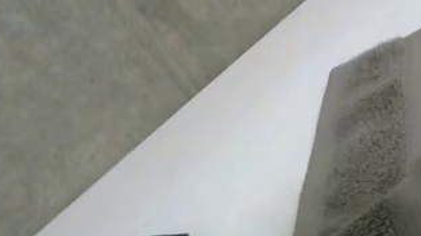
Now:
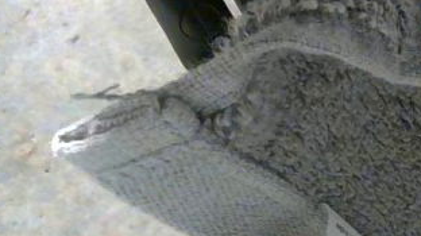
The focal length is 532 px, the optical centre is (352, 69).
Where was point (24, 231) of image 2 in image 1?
out of view
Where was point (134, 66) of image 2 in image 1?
out of view
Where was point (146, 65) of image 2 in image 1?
out of view
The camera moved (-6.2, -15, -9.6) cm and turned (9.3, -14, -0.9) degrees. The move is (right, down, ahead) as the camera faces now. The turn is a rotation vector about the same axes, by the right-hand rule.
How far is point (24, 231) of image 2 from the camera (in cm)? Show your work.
Match in image 1: out of view, so can't triangulate
Depth ≈ 59.4 cm
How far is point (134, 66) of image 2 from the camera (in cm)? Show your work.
Match in image 1: out of view, so can't triangulate
Depth ≈ 65.6 cm
